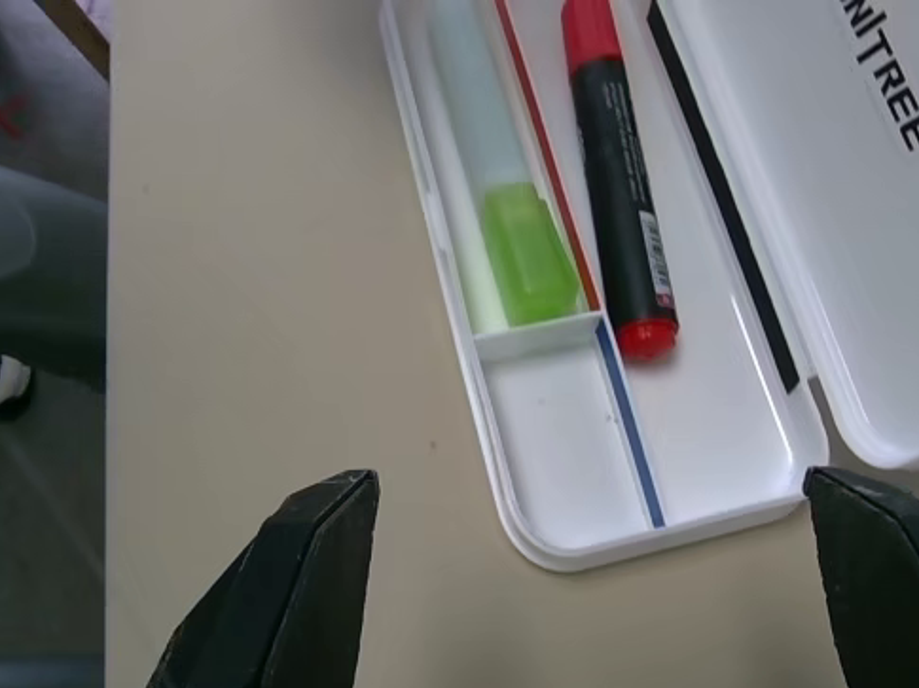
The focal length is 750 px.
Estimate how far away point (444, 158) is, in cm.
22.7
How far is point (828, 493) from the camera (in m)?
0.117
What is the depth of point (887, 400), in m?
0.186
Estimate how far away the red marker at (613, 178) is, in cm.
21.1
